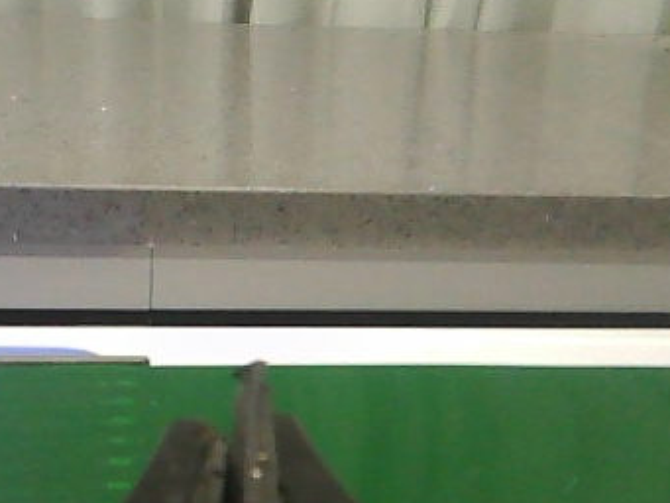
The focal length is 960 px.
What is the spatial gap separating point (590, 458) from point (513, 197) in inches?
10.00

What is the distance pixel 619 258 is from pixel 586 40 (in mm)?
590

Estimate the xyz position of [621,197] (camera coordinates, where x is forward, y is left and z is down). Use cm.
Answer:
(63.3, -17.9, -3.4)

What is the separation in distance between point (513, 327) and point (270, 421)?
1.844 feet

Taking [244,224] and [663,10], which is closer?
[244,224]

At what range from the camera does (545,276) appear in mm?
649

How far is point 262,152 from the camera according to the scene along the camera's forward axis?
26.77 inches

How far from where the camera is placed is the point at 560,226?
633 mm

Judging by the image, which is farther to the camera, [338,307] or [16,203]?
[338,307]

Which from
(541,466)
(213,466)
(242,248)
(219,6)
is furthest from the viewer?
(219,6)

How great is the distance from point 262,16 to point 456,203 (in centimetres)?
63.7

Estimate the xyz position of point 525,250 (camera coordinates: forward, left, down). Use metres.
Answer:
(0.638, -0.121, -0.001)

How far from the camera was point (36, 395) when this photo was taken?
403 millimetres

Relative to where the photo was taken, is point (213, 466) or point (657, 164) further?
point (657, 164)

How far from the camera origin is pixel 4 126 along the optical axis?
2.261 ft

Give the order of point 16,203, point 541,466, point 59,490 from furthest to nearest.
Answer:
1. point 16,203
2. point 541,466
3. point 59,490

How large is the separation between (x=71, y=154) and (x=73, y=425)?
0.297 m

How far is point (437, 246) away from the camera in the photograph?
0.627m

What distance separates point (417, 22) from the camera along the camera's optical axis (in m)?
1.200

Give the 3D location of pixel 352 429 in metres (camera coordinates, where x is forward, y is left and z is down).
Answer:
(0.400, -0.007, 0.073)

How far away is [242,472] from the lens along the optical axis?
10.4cm

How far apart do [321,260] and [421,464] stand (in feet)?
0.833

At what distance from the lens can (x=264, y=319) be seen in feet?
2.077
